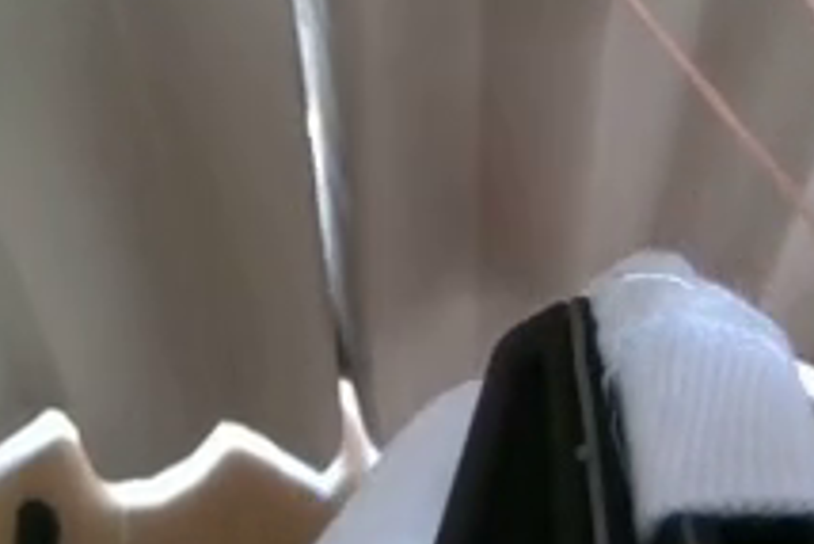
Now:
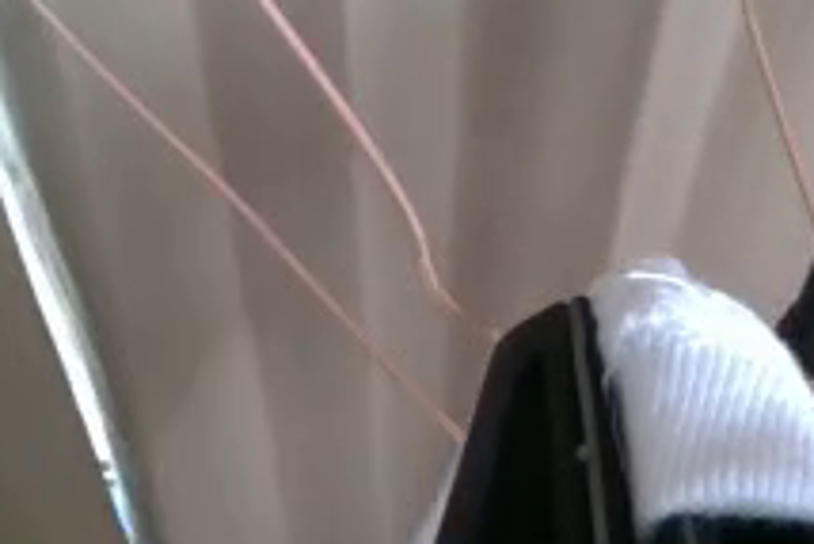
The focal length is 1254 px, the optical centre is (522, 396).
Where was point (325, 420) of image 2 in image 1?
[537, 201]
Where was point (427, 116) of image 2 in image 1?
out of view
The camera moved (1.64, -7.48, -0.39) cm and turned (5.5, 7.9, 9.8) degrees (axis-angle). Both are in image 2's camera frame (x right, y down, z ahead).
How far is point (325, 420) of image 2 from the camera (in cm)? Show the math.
In image 1: (537, 201)
Lens distortion: small
Without the rotation = (537, 201) rotated by (-5.5, -7.9, -9.8) degrees = (341, 336)
Parallax in y = 336 − 420 = -84 px
Pixels from centre = 336 − 396 = -60 px
Depth = (focal length × move down − pixels from centre × move ahead) / parallax = (1254 × (-7.48) − (-60) × (-0.39)) / (-84) = (-9379.92 − 23.4) / (-84) = -9403.32 / (-84) = 111.9 cm
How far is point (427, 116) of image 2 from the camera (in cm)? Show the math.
In image 1: out of view, so can't triangulate
Estimated depth ≈ 87.2 cm
